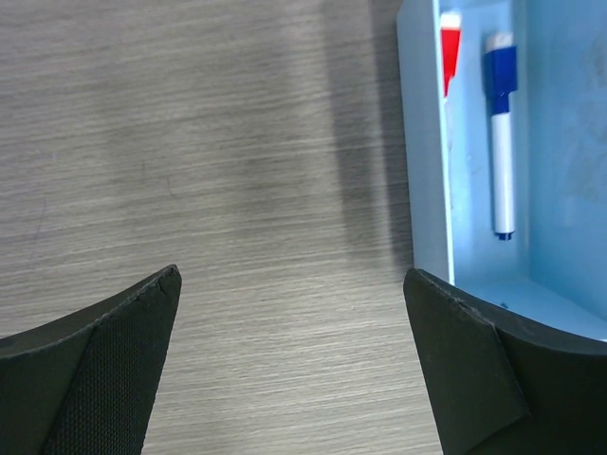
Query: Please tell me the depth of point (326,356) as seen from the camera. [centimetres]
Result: 24.0cm
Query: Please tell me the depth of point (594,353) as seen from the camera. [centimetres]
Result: 6.2cm
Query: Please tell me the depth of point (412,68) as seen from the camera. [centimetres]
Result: 18.3cm
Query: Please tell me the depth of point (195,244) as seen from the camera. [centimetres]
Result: 22.5cm
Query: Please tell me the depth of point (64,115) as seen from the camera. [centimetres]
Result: 21.0cm
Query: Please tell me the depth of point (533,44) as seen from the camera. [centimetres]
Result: 19.9cm
